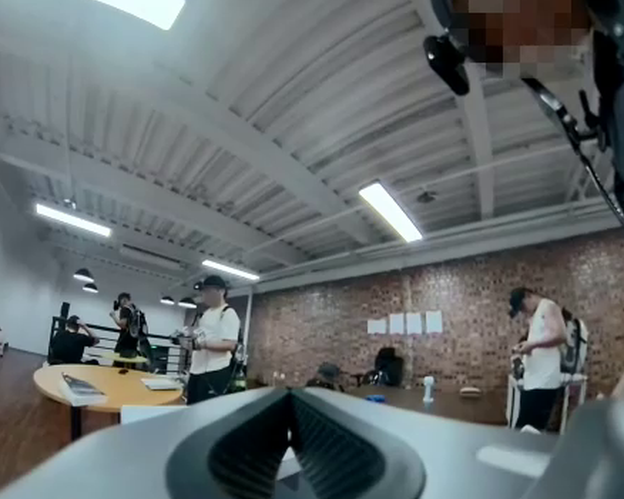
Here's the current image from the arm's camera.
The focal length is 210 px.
Estimate the distance from the camera to pixel (x=379, y=255). No need to be exact. About 3.3 m.
quick q: pixel (x=408, y=302) under 7 m from the cam? Yes or no? Yes.
Quick one: pixel (x=187, y=173) or pixel (x=185, y=134), which is farther out from the camera? Pixel (x=187, y=173).
Pixel (x=361, y=328) — depth? No need to be exact. About 3.3 m.
Pixel (x=307, y=374): more than 8.3 m from the lens or not? Yes or no? No.
what is distance between pixel (x=361, y=328) and pixel (x=307, y=374)
No need to be exact. About 1.4 m.
Roughly how far is pixel (x=185, y=134) from pixel (x=187, y=173) in the actual scene? No need to be exact. About 0.6 m.
